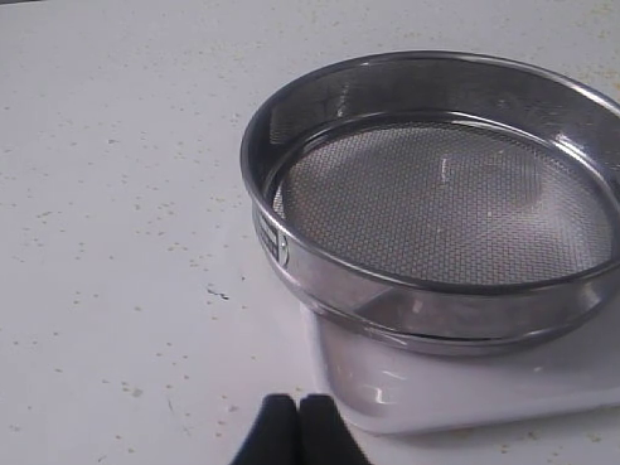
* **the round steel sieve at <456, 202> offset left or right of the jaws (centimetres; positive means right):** +9.3
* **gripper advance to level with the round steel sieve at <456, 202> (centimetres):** 24.2
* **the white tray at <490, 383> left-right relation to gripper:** right
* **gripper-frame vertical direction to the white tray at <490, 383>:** down
